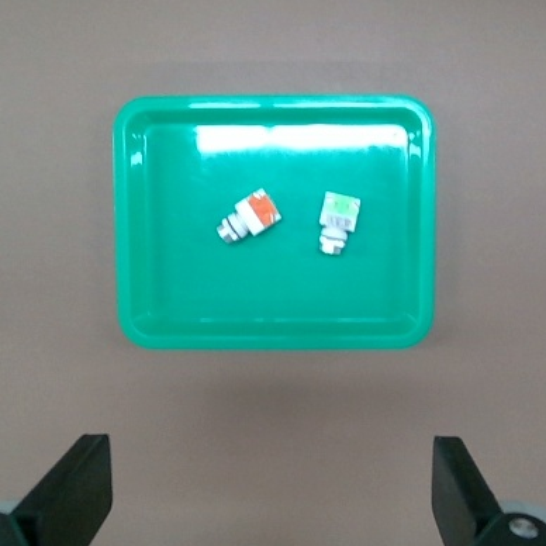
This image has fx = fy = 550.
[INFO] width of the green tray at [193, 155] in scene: 329 millimeters.
